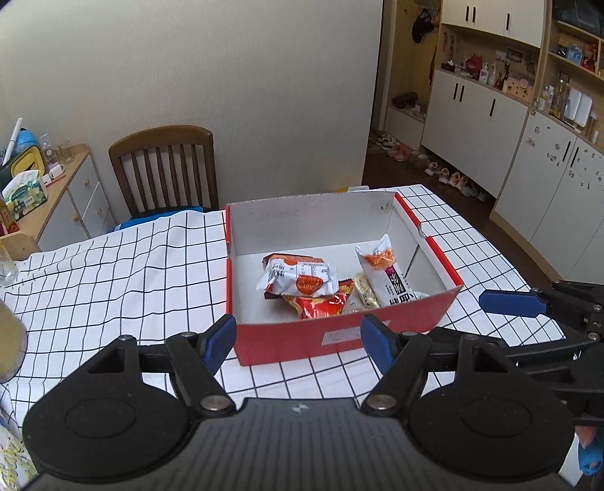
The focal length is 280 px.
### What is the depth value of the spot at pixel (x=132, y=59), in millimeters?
about 706 mm

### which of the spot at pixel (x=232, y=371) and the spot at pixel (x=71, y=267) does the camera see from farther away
the spot at pixel (x=71, y=267)

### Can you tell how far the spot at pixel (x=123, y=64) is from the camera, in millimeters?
about 704 mm

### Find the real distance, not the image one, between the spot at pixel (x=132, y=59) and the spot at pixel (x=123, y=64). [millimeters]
about 38 mm

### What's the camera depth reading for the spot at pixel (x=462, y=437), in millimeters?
about 42 mm

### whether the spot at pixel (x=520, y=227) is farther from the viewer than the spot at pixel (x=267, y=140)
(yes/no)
yes

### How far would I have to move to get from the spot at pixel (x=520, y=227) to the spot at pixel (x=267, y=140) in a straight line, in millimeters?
about 1843 mm

